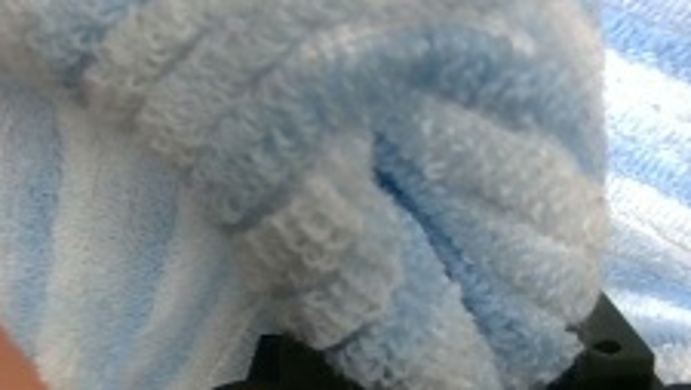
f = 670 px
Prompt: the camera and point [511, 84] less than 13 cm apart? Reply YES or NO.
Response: YES

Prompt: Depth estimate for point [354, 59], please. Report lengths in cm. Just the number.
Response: 7.3

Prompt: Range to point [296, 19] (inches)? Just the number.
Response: 2.9

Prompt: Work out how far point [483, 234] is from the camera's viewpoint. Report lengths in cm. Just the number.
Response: 7.5

